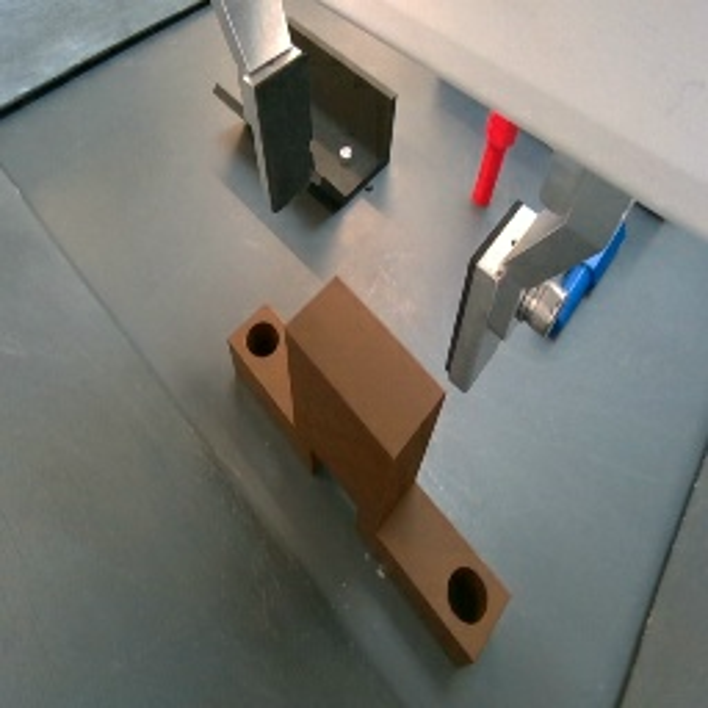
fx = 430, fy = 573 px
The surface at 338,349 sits 17.0 cm from the camera.
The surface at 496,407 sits 27.8 cm from the camera.
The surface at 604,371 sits 29.2 cm from the camera.
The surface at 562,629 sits 22.5 cm from the camera.
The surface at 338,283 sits 18.4 cm from the camera.
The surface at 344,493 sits 25.1 cm from the camera.
